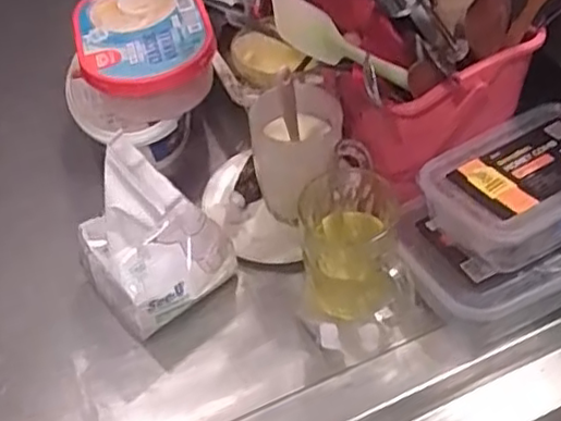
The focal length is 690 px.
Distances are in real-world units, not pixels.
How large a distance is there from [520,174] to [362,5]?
0.180 m

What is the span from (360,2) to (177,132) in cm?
26.1

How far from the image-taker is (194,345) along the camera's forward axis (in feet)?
1.922

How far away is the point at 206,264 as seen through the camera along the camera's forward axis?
573 millimetres

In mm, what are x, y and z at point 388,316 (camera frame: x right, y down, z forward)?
(87, 85, 558)

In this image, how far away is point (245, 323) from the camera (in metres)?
0.591

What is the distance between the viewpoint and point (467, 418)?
0.520 m

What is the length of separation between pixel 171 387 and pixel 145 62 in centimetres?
29.9

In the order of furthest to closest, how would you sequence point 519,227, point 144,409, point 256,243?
point 256,243, point 144,409, point 519,227

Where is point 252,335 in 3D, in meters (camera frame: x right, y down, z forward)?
(-0.023, 0.105, 0.583)

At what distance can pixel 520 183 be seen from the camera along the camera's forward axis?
0.533 meters

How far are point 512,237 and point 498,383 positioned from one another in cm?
11.9

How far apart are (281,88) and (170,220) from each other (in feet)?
0.519

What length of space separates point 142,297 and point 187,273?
0.142ft

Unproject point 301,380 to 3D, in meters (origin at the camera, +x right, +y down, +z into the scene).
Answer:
(0.016, 0.134, 0.550)

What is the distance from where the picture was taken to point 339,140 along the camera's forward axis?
1.895 ft

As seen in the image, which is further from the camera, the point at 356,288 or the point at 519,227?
the point at 356,288

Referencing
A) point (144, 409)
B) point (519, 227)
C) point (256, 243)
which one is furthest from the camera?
point (256, 243)

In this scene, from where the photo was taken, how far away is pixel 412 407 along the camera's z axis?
52.6cm

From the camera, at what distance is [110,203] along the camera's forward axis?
54.5 cm

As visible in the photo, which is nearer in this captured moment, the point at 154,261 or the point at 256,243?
the point at 154,261

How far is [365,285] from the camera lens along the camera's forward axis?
56.7cm

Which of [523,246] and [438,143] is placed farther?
[438,143]
